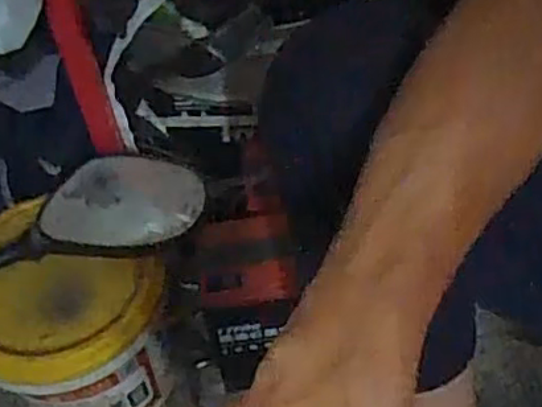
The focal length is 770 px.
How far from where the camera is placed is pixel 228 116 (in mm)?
696

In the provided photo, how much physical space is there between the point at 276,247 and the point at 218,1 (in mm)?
197

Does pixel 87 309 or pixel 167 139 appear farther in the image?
pixel 167 139

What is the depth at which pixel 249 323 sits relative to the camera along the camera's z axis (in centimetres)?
63.5

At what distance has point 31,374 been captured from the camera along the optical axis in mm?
574

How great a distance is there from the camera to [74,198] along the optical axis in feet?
2.02

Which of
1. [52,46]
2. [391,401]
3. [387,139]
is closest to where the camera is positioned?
[391,401]

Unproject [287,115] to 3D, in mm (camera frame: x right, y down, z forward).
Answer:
(15, -80, 693)

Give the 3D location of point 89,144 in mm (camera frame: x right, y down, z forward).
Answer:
(-152, -49, 641)

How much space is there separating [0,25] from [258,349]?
333mm

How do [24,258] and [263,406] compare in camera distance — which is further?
[24,258]

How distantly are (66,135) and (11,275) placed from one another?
122mm

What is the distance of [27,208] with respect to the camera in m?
0.65

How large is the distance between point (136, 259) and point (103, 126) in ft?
0.38

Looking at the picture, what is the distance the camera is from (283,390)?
243mm

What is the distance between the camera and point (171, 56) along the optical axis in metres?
0.61

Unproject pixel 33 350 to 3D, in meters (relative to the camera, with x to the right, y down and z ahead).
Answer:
(-0.179, 0.111, 0.579)

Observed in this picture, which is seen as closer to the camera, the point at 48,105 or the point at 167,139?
the point at 48,105

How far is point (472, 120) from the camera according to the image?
28.3 cm

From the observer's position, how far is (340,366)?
242 mm

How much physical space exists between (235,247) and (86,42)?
7.74 inches

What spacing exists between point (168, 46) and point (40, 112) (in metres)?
0.12

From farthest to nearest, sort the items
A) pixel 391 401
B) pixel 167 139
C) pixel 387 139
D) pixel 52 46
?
pixel 167 139 → pixel 52 46 → pixel 387 139 → pixel 391 401
